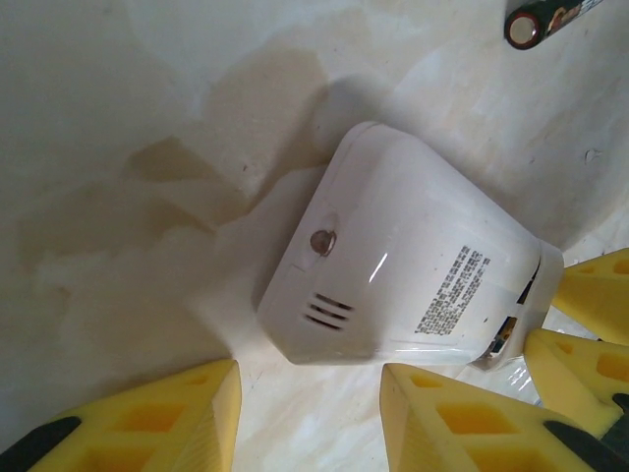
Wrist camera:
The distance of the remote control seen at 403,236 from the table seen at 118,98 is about 2.2 inches.
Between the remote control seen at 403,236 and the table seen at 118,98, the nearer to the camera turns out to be the table.
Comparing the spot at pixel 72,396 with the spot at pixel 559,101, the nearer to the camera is the spot at pixel 72,396.
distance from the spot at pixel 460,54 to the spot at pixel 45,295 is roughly 4.0 inches
